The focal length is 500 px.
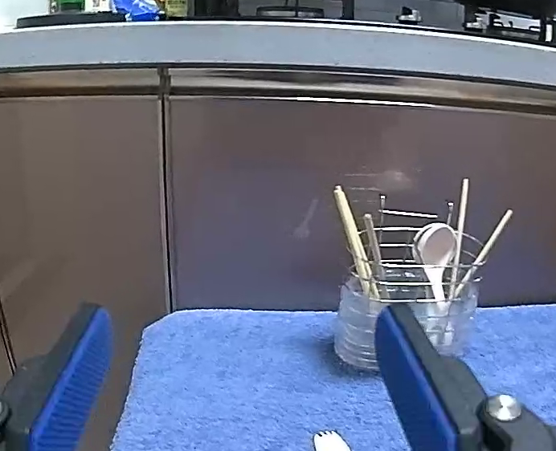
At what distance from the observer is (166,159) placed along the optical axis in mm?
538

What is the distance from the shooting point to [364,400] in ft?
1.514

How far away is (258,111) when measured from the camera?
1.706 ft

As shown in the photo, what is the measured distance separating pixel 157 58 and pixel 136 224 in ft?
0.645

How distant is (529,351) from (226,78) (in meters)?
0.468

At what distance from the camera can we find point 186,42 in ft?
1.580

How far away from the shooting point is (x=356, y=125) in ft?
1.730

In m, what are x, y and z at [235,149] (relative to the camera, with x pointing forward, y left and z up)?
(0.536, 0.047, 0.083)

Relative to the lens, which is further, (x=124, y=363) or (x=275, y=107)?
(x=124, y=363)

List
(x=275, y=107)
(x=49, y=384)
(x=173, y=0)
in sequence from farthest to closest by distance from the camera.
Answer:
1. (x=173, y=0)
2. (x=275, y=107)
3. (x=49, y=384)

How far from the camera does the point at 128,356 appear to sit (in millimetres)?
644

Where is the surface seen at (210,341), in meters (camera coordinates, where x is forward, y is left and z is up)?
(0.545, 0.074, -0.132)

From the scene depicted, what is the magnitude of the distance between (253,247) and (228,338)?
111 millimetres

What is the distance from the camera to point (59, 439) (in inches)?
3.07

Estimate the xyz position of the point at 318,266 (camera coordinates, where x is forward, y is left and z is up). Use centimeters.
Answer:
(59.4, -4.9, -4.9)

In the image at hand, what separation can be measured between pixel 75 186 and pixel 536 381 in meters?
0.571

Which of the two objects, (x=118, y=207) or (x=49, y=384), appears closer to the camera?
(x=49, y=384)

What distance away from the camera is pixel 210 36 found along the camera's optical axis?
0.480m

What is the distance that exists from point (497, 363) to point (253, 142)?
0.372 meters

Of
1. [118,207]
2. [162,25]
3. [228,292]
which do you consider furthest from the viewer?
[228,292]

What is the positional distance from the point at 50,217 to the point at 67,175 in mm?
64

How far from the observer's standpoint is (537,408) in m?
0.431

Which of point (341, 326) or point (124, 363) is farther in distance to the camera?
point (124, 363)
